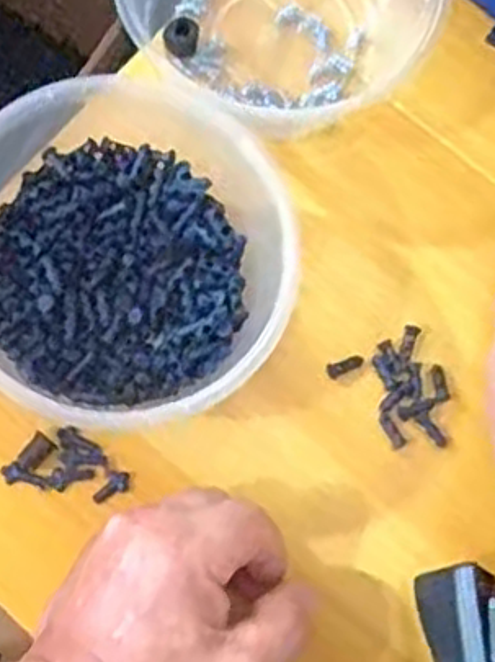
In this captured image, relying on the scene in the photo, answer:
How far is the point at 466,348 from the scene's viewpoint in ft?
1.433

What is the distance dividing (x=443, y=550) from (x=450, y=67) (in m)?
0.229

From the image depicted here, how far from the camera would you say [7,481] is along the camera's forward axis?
40.2 cm

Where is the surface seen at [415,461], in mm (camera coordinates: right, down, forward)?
(73, 58, 423)

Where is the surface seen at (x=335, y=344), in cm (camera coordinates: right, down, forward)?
(3.9, 0.6, 43.5)

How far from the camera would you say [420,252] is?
1.483 ft

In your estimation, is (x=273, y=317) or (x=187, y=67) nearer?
(x=273, y=317)

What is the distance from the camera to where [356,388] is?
431 mm

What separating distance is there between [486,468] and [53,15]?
2.770ft

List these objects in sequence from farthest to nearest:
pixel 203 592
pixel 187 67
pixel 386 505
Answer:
1. pixel 187 67
2. pixel 386 505
3. pixel 203 592

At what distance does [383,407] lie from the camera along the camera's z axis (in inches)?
16.89

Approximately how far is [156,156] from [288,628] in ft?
0.681

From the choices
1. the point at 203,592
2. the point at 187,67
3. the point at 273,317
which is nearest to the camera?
the point at 203,592

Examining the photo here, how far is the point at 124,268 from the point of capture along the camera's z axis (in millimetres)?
414

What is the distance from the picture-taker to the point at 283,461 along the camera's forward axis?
1.380 ft

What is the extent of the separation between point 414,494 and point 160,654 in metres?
0.145

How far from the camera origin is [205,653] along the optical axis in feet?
1.089

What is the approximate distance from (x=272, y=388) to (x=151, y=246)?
8.3 cm

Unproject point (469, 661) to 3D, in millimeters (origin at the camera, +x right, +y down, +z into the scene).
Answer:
(86, 127, 367)

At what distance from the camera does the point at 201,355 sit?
0.405m

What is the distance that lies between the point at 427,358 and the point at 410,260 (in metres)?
0.047

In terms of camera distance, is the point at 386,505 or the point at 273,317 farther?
the point at 386,505

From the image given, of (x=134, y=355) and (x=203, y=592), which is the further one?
(x=134, y=355)
